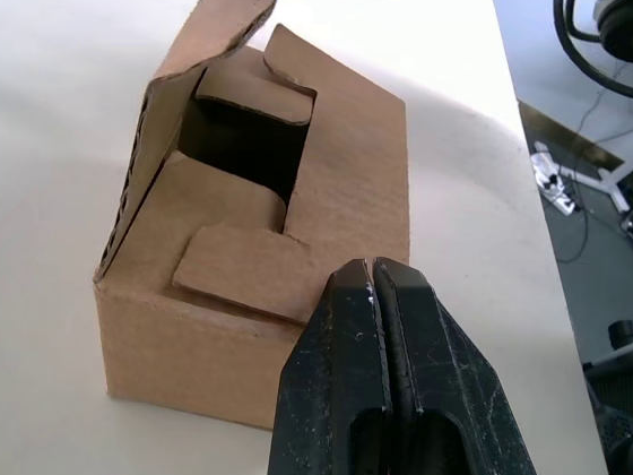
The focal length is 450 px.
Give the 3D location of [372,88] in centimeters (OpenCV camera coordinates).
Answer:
(2.1, -5.4, 16.2)

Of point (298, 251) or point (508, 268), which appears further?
point (508, 268)

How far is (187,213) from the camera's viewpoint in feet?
0.328

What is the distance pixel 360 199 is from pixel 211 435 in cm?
8.1

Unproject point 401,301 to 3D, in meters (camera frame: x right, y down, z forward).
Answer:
(0.014, 0.011, 0.073)

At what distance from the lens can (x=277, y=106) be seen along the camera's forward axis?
0.137 metres

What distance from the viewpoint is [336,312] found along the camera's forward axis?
7.1cm

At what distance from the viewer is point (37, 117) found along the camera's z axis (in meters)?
0.184

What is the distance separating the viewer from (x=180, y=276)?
89 millimetres

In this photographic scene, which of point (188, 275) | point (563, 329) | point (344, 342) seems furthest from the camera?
point (563, 329)

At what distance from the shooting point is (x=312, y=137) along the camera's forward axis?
13.0 cm

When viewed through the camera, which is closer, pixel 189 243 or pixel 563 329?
pixel 189 243

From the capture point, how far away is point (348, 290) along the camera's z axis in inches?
3.11

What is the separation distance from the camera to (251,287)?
92 millimetres

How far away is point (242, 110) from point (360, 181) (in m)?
0.042

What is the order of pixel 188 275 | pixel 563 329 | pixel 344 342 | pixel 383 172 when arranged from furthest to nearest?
pixel 563 329
pixel 383 172
pixel 188 275
pixel 344 342

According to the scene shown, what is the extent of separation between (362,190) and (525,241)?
0.176 metres

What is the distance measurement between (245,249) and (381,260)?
0.029 m

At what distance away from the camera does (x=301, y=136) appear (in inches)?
5.45

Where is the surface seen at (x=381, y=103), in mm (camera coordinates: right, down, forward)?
(23, -48, 159)

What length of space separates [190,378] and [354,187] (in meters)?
0.067

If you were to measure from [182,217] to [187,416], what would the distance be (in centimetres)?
6.6
